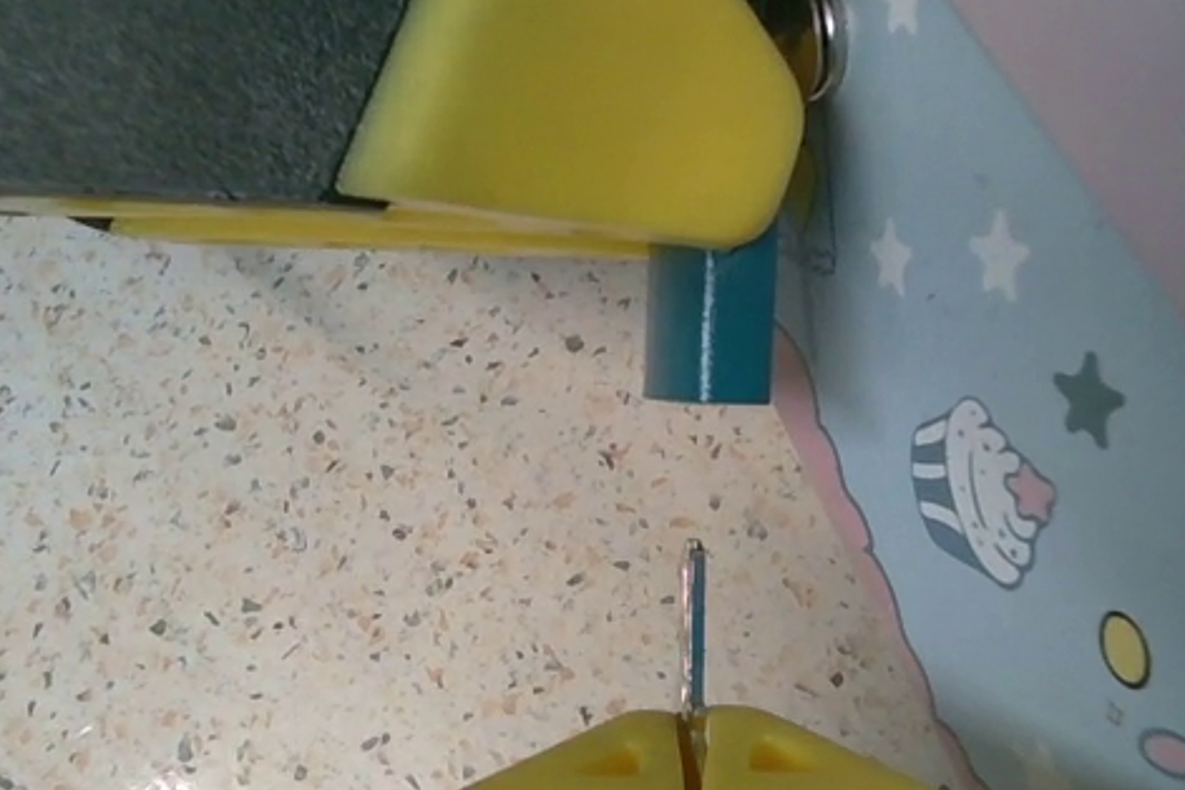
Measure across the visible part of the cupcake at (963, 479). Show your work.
True span ~ 1.9 cm
Edges: (918, 426), (1033, 560)
Span in pixels = sqrt((1033 - 918)**2 + (560 - 426)**2) = 177 px
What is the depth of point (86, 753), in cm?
17.0
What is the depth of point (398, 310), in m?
0.20
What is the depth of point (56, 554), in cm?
18.6
